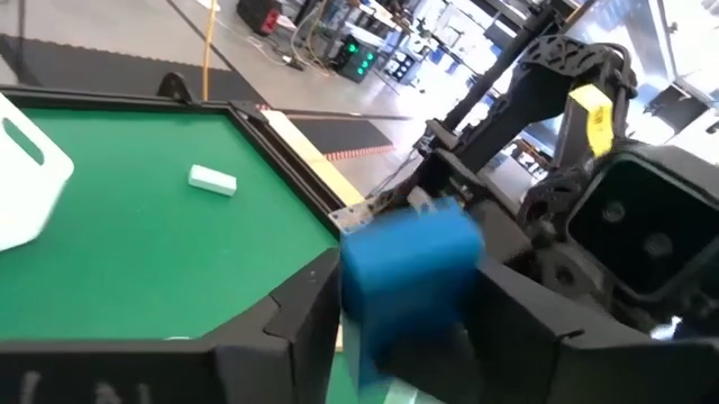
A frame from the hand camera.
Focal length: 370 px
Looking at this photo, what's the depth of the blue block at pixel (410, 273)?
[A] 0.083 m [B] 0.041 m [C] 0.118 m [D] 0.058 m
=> [A]
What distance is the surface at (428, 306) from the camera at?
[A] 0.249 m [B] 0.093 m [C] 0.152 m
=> [B]
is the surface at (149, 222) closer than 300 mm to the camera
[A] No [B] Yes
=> [A]
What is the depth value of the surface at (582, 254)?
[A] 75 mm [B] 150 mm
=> [B]
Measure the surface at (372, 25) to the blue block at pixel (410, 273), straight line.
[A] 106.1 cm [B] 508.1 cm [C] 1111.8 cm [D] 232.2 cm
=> [B]
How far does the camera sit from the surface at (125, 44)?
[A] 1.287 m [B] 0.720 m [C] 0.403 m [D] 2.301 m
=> [D]
